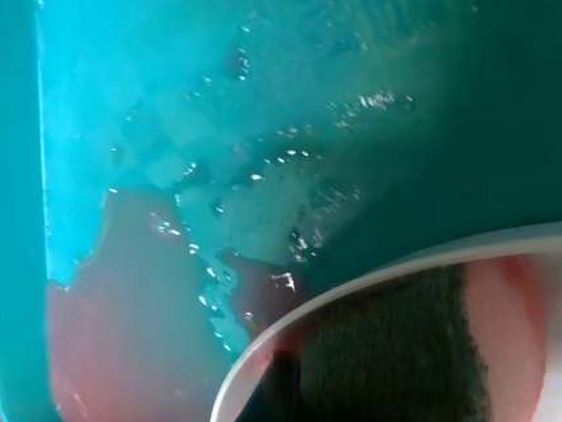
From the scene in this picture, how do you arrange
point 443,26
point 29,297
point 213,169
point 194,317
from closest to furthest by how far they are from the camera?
1. point 443,26
2. point 213,169
3. point 194,317
4. point 29,297

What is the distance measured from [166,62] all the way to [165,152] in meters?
0.022

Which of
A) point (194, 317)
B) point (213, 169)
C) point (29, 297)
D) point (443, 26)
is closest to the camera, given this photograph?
point (443, 26)

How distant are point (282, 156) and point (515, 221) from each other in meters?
0.050

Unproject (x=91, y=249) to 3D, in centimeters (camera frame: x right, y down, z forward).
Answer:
(-5.8, 1.2, 13.5)

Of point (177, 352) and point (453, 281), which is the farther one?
point (177, 352)

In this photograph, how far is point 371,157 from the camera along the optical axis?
8.5cm

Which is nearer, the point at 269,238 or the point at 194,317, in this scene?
the point at 269,238

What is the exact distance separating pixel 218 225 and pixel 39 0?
0.213ft

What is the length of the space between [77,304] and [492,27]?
14.9 centimetres

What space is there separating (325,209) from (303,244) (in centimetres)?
1.2

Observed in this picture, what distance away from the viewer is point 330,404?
2.90 inches

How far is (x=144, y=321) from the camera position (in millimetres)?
140

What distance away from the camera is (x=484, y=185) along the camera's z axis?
78mm

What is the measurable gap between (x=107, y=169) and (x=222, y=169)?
0.036m

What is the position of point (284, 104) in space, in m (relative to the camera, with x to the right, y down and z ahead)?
(0.001, -0.022, 0.088)

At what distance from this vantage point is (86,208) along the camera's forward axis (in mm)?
127

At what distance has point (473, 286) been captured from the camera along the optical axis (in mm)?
81

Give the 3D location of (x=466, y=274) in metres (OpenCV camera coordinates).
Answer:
(0.037, 0.013, 0.081)

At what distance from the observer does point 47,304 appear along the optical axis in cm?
15.7

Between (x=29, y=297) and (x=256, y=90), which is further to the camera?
(x=29, y=297)

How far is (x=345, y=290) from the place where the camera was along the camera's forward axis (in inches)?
3.42

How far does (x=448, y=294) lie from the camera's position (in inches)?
3.12
